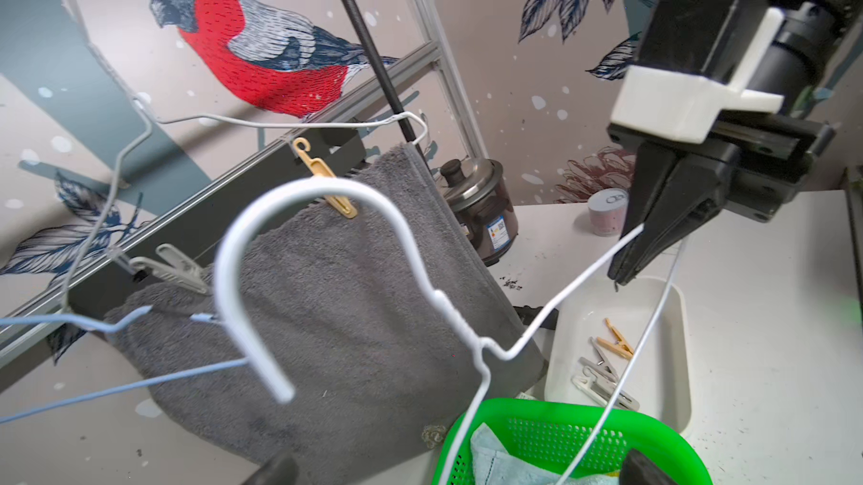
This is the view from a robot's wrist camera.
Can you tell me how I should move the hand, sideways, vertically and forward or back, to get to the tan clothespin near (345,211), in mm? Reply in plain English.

For the jaws to reach the tan clothespin near (345,211), they need to travel 109 millimeters left, 2 millimeters up and 248 millimeters forward.

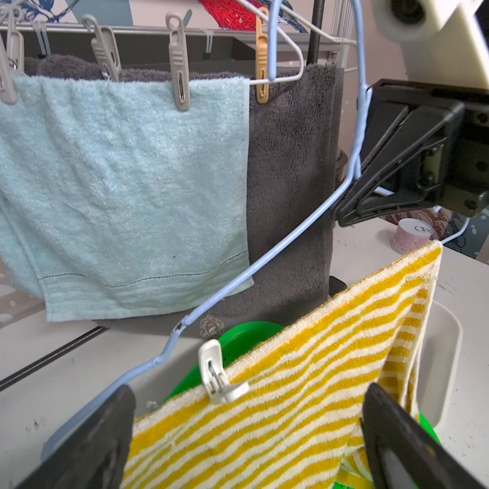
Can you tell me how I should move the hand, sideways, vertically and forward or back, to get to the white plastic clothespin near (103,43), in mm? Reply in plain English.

For the jaws to reach the white plastic clothespin near (103,43), they need to travel 134 millimeters left, 125 millimeters up and 243 millimeters forward.

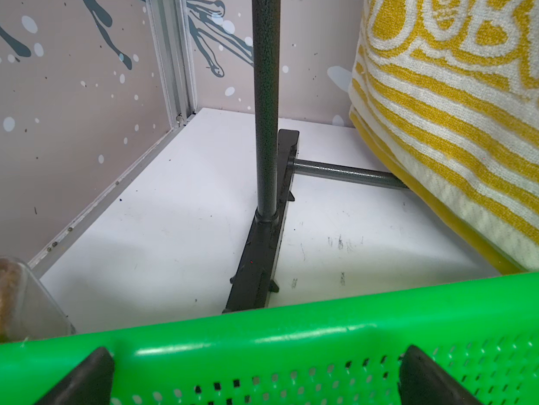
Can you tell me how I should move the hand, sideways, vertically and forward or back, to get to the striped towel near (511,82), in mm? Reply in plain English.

For the jaws to reach the striped towel, they need to travel 154 millimeters right, 64 millimeters up and 122 millimeters forward.

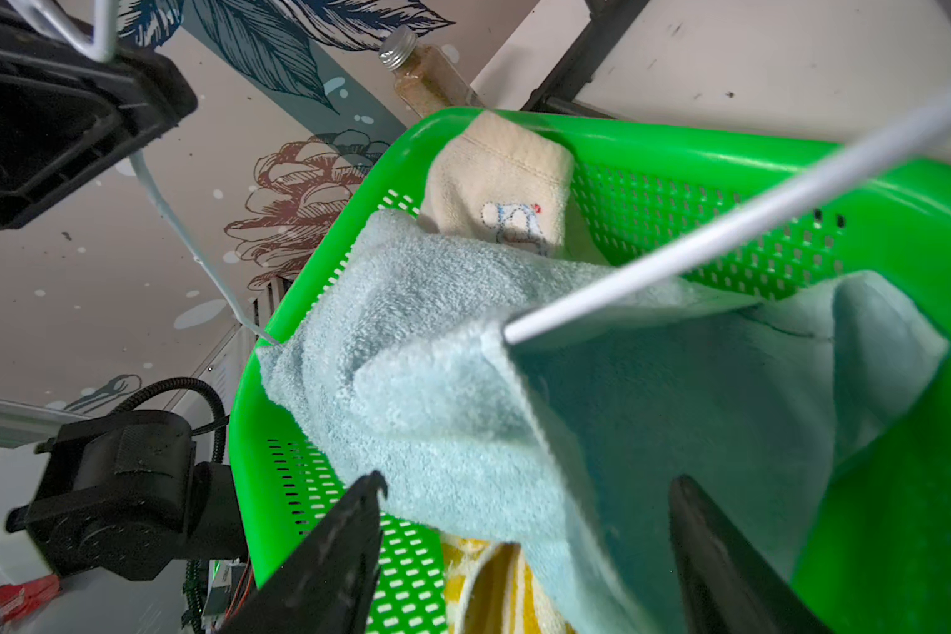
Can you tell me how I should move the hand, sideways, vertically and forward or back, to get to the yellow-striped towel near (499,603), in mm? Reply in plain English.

For the jaws to reach the yellow-striped towel, they need to travel 11 millimeters left, 117 millimeters down and 37 millimeters forward.

